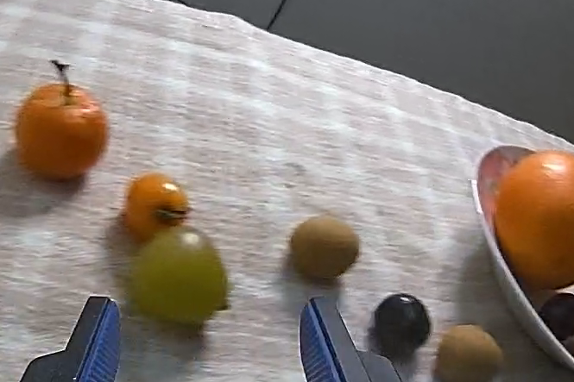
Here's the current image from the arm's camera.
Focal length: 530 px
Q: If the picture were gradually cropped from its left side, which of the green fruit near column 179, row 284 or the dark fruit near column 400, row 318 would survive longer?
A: the dark fruit
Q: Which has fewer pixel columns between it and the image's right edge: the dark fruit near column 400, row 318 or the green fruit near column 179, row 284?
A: the dark fruit
